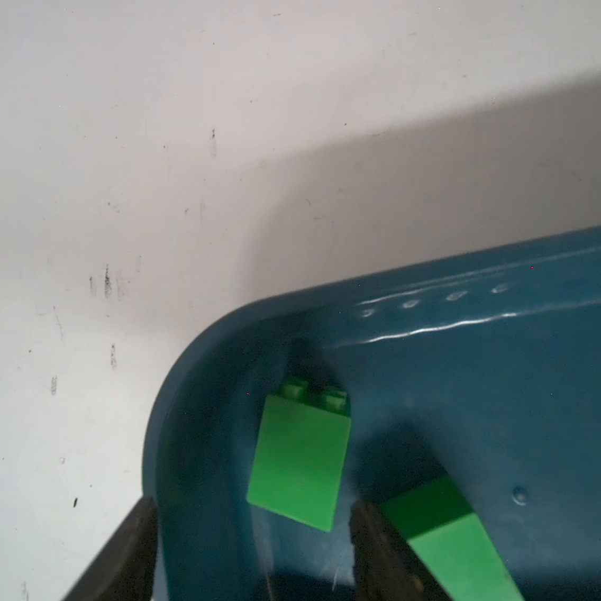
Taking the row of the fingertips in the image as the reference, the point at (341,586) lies below it.
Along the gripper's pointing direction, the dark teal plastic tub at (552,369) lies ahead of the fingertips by 51 millimetres.
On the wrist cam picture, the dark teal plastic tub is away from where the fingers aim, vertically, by 6 millimetres up.
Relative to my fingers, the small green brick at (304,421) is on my right.
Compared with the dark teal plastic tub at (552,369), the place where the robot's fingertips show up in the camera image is lower.
